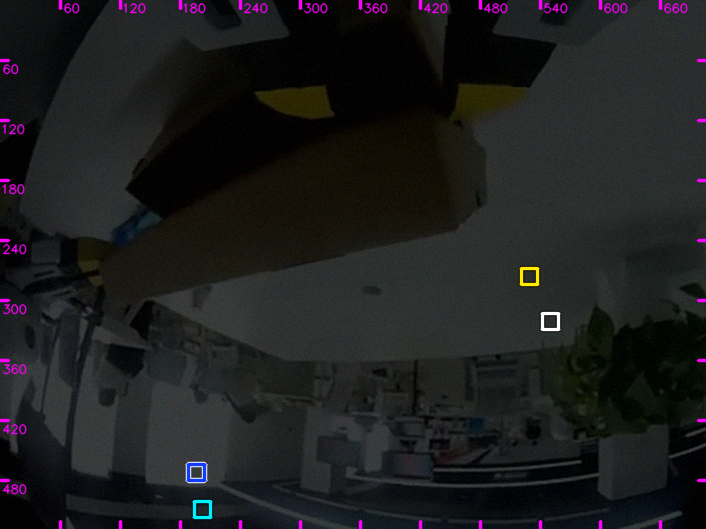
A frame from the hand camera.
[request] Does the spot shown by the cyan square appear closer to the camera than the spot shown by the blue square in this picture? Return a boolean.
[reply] True
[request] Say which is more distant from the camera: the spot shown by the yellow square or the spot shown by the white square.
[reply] The spot shown by the white square
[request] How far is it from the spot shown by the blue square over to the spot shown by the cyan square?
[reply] ~1065 mm
